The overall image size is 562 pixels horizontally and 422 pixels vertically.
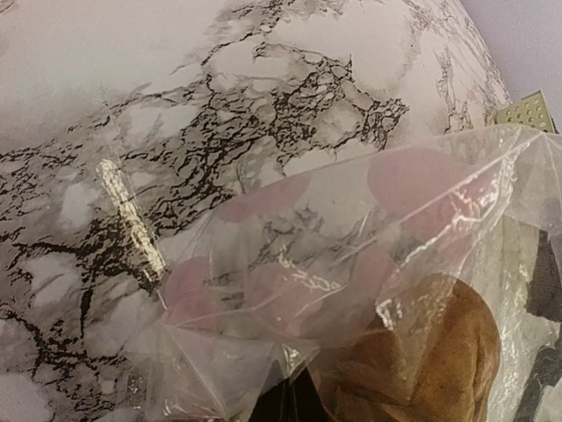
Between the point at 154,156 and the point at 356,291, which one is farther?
the point at 356,291

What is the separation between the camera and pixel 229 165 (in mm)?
107

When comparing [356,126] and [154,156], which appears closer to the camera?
[154,156]

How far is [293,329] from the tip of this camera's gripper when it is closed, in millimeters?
19

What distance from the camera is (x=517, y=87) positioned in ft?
1.617

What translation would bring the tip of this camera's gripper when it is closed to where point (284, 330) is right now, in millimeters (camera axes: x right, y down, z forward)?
(-2, -10, 15)

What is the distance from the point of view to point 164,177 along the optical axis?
93mm

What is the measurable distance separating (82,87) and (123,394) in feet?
0.339

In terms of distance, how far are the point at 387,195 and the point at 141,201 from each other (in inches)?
4.92

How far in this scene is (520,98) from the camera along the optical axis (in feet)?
1.637

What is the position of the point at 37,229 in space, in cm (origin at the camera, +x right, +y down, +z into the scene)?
(-7.5, 0.4, 6.8)

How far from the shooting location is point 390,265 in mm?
148

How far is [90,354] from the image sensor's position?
0.230 feet

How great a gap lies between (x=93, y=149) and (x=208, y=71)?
0.056 m

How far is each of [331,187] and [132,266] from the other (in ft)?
0.295

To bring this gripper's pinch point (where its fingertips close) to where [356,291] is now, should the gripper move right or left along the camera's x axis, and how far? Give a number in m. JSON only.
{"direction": "right", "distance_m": 0.032}

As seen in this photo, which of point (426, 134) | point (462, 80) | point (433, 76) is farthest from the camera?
point (462, 80)

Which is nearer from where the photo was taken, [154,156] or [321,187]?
[154,156]

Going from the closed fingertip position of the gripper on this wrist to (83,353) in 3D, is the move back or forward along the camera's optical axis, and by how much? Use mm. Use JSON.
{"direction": "back", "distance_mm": 24}

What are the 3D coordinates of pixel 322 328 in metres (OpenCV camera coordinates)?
(0.015, 0.047, 0.118)

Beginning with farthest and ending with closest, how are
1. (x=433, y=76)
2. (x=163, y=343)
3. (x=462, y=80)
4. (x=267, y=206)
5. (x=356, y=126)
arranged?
1. (x=462, y=80)
2. (x=433, y=76)
3. (x=356, y=126)
4. (x=267, y=206)
5. (x=163, y=343)

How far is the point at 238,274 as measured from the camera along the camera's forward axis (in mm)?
102

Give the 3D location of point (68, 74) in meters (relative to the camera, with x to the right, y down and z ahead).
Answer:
(-0.078, -0.051, 0.077)

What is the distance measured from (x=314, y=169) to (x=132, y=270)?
8.5 centimetres

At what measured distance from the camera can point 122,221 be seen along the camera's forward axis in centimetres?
8.3

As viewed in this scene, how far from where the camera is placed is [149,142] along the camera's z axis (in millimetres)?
92

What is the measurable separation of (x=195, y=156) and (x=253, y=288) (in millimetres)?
51
